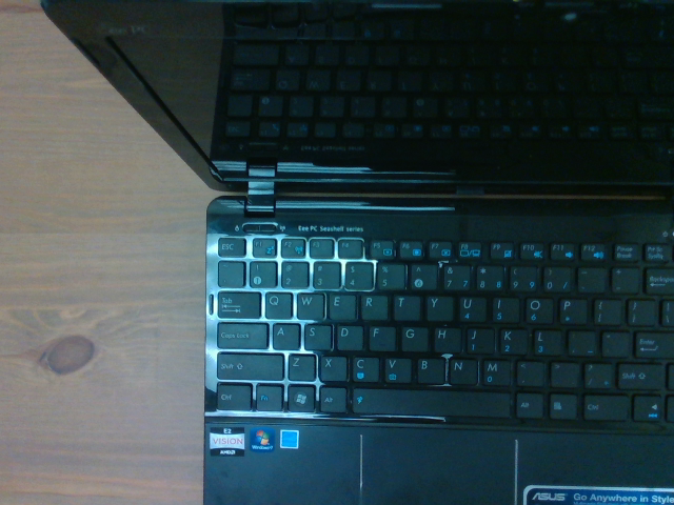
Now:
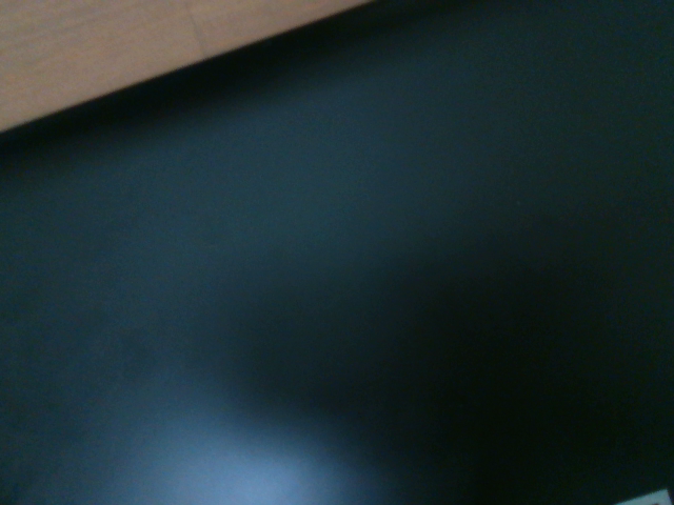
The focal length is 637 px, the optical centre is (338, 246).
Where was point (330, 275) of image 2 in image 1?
[382, 318]
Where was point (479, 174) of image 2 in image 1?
[475, 294]
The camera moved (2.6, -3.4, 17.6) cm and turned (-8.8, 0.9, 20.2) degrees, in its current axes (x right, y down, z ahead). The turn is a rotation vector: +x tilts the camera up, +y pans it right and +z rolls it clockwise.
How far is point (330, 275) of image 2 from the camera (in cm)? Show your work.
In image 1: (382, 318)
Lens distortion: small
Without the rotation = (382, 318) rotated by (8.8, -0.9, -20.2) degrees = (377, 204)
Disparity in y = 204 - 275 = -71 px
Pixels from centre = 204 - 246 = -42 px
Depth = (focal length · move down - pixels from centre · move ahead) / disparity = (637 · (-3.4) - (-42) · 17.6) / (-71) = (-2165.8 - (-739.2)) / (-71) = -1426.6 / (-71) = 20.1 cm
